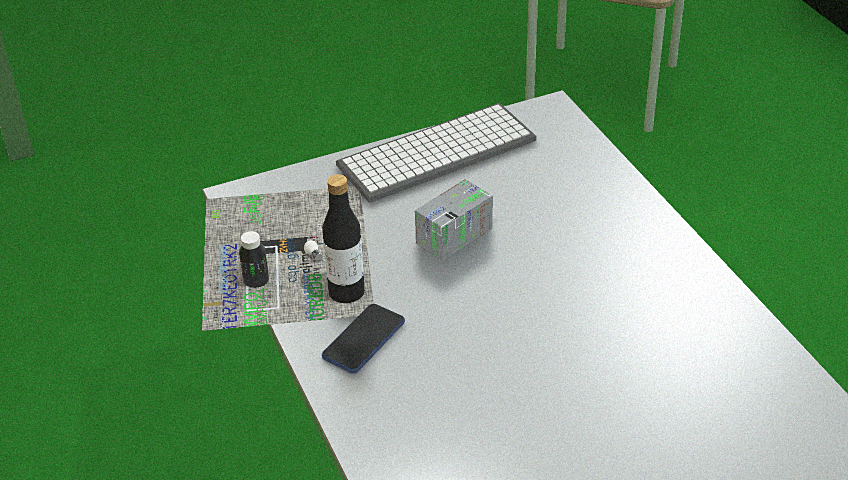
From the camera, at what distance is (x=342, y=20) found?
4.521 meters

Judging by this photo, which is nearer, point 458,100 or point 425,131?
point 425,131

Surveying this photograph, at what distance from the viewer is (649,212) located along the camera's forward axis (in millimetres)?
2266

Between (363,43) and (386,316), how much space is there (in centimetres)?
246.9

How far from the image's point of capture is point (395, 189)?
7.604 ft

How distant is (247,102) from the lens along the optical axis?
163.33 inches

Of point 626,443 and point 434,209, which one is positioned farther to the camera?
point 434,209

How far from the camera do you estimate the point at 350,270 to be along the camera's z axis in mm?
2063

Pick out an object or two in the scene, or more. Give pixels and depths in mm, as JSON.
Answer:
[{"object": "phone", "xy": [363, 338], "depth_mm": 2032}, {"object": "keyboard", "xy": [434, 151], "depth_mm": 2389}]

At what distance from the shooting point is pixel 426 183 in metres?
2.344

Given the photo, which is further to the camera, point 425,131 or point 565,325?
point 425,131

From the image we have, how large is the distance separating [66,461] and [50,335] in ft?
1.453

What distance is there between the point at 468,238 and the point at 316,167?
1.172 feet

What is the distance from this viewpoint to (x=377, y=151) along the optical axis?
2.393 metres

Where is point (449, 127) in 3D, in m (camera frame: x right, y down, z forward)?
(0.048, -0.213, 2.446)

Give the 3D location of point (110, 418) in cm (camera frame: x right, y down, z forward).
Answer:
(-76.1, 43.3, 313.0)

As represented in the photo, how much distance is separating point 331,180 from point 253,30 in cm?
262.4

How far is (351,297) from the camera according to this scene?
2.100m
